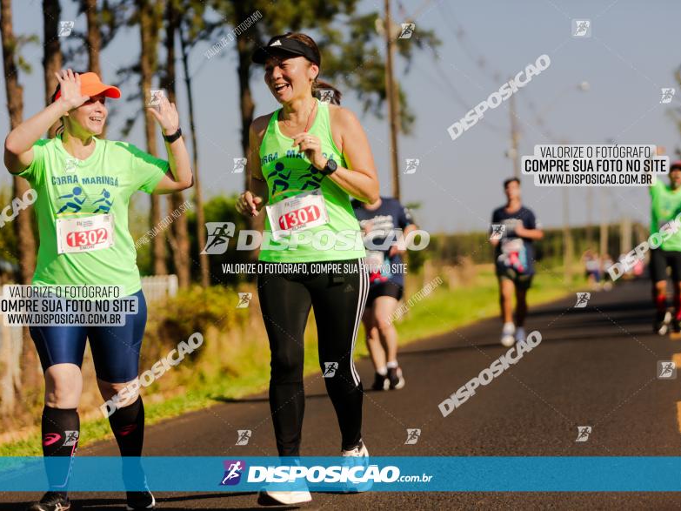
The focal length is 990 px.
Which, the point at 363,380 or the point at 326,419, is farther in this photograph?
the point at 363,380

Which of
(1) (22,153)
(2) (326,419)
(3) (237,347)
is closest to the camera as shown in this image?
(1) (22,153)

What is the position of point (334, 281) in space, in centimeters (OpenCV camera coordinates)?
(-3, 12, 474)

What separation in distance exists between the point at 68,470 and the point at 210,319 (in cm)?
671

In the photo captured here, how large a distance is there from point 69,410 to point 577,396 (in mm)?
4927

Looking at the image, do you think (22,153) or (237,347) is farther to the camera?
(237,347)

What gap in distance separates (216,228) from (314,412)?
2.81m

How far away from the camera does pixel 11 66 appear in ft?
30.8

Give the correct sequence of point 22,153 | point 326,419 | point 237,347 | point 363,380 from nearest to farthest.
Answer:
1. point 22,153
2. point 326,419
3. point 363,380
4. point 237,347

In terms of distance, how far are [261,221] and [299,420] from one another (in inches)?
609

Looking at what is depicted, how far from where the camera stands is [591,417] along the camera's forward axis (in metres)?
7.11

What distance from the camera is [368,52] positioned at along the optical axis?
21168 mm

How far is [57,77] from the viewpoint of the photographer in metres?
4.39

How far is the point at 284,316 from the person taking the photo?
471 centimetres

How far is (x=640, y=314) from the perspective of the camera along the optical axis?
767 inches

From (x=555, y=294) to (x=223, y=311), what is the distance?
30790mm

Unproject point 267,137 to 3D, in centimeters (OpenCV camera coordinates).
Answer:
(-35, -57, 478)

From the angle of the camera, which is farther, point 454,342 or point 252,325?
point 454,342

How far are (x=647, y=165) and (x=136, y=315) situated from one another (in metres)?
5.35

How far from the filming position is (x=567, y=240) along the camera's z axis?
4827 centimetres

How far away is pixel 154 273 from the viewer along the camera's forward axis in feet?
77.9

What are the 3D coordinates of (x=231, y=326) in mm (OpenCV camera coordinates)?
(-1296, 850, 11778)

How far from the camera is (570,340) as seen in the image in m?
13.9
